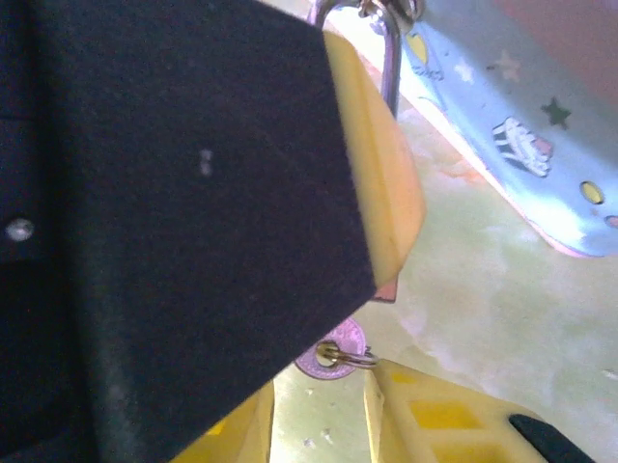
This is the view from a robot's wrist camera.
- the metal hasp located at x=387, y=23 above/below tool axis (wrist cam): 0.08 m up.
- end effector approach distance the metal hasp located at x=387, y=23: 0.03 m.
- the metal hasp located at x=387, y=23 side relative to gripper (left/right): Right.
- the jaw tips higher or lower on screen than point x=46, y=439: Higher.
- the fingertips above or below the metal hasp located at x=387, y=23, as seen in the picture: Below.
